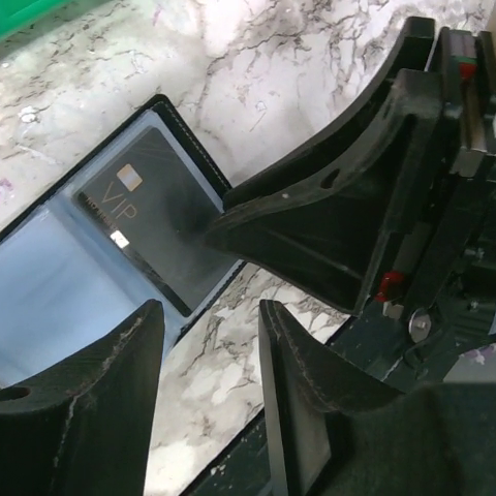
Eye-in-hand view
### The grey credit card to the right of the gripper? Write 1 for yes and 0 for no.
0

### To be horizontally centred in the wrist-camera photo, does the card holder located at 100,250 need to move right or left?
right

